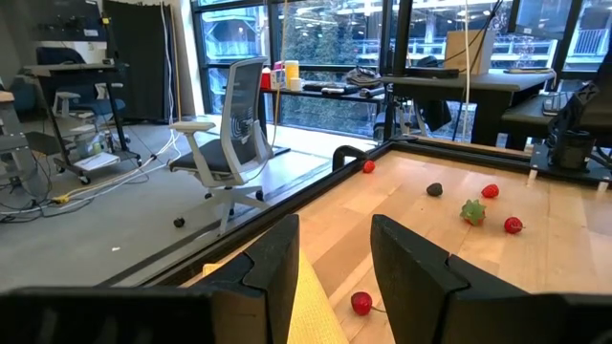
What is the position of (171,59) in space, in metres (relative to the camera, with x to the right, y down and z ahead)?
(-1.807, -1.514, 4.044)

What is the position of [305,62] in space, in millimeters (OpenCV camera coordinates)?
(-41, -1419, 3910)

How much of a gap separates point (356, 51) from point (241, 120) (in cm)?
233.1

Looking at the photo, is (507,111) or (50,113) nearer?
(507,111)

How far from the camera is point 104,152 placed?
319.1cm

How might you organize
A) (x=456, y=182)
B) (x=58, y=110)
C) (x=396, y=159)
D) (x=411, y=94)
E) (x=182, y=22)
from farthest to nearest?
1. (x=182, y=22)
2. (x=58, y=110)
3. (x=411, y=94)
4. (x=396, y=159)
5. (x=456, y=182)

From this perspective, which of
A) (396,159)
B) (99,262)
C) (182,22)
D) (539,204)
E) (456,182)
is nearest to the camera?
(539,204)

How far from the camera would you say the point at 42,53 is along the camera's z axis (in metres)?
2.787

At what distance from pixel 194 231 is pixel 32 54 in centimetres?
257.8

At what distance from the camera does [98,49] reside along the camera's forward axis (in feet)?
9.987

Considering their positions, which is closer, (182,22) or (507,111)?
(507,111)

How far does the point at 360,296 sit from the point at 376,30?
369.0cm

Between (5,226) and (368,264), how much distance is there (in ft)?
8.976

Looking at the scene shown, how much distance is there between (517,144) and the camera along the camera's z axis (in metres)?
0.982

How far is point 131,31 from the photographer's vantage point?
369.3 centimetres

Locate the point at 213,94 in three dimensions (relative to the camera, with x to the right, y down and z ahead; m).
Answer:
(-1.393, -1.179, 4.518)

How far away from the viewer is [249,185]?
2661mm

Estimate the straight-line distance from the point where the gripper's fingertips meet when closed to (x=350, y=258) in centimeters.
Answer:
30.8

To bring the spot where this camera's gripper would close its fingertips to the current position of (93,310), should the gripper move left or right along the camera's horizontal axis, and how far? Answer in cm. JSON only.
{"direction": "left", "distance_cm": 3.5}

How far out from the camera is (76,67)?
103.80 inches

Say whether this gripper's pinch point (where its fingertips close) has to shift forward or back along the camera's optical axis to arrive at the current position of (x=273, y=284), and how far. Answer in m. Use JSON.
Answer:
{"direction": "back", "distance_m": 0.046}

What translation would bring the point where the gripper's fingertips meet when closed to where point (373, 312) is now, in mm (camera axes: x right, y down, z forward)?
(56, 123, 207)

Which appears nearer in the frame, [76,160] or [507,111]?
[507,111]

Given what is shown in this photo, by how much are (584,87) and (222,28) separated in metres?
4.487

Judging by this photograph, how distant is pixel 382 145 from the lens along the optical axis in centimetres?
80.1

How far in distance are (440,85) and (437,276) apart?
1.107m

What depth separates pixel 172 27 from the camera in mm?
4045
